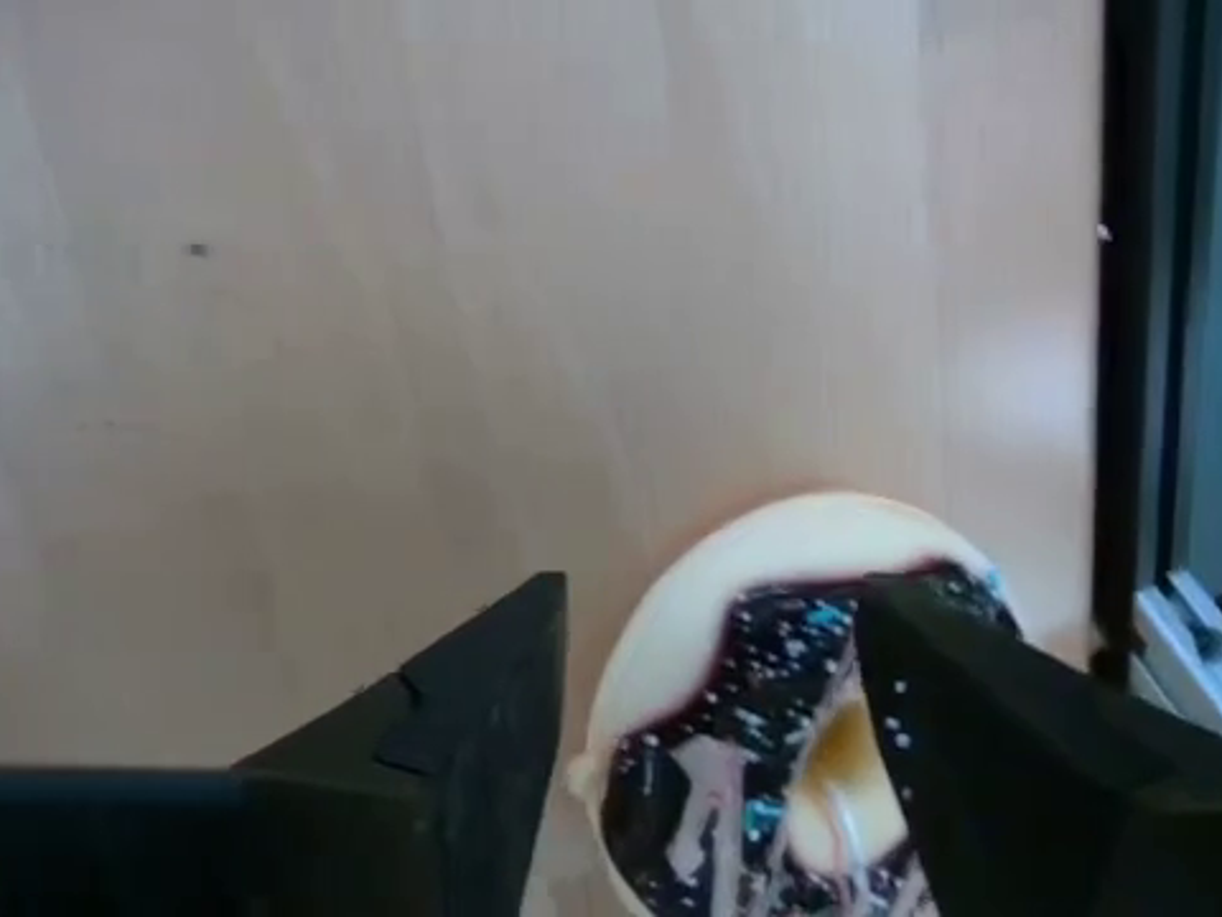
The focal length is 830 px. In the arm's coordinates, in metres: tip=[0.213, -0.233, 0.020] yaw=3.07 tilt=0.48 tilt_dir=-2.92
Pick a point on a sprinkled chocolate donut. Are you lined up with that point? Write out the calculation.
Sprinkled chocolate donut: at (775, 724)
Going straight down, the gripper lands at: (614, 559)
Offset right in the image: about 0.010 m
Offset up in the image: about -0.016 m
Image right, in the arm's axes = (cos(yaw), sin(yaw)) = (cos(3.07), sin(3.07)) = (-0.997, 0.072)
Image up, in the arm's axes = (-sin(yaw), cos(yaw)) = (-0.072, -0.997)
Move = offset right * image right + offset up * image up = 0.010 * (-0.997, 0.072) + (-0.016) * (-0.072, -0.997) = (-0.009, 0.017) m
New position = tip + move = (0.213, -0.233) + (-0.009, 0.017) = (0.204, -0.216) m
Distance to move = sqrt((-0.009)^2 + 0.017^2) = 0.019 m
Lined up (within 0.02 m)? 0.019 < 0.02, so yes
